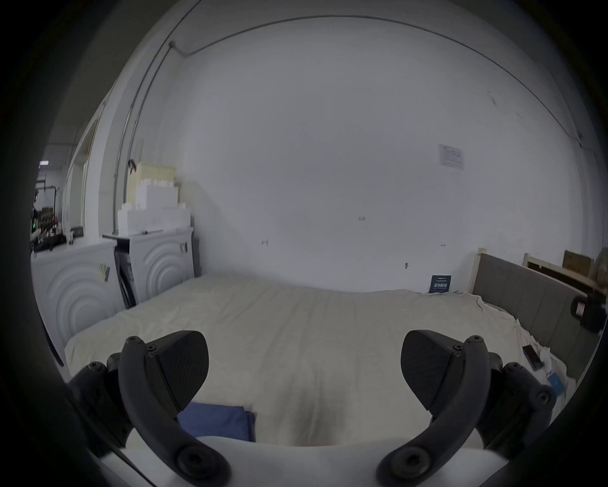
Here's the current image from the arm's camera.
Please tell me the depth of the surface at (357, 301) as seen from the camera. The surface at (357, 301) sits about 95.0 centimetres away.
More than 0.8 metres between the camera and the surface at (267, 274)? Yes.
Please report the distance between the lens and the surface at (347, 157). 105.6 centimetres, roughly.
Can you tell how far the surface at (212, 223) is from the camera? 132.3 centimetres, roughly.
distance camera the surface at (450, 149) The depth is 88.5 centimetres.
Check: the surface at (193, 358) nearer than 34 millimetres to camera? No.
